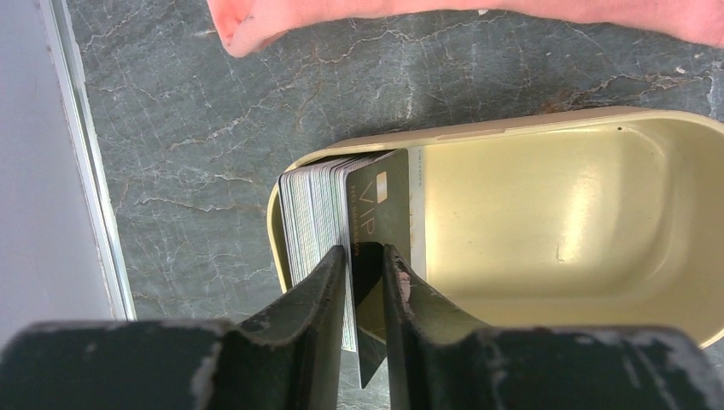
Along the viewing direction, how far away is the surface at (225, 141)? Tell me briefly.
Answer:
I'd estimate 214 mm.
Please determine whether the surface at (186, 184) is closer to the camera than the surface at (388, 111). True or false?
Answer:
False.
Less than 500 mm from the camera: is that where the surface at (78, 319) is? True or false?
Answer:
True.
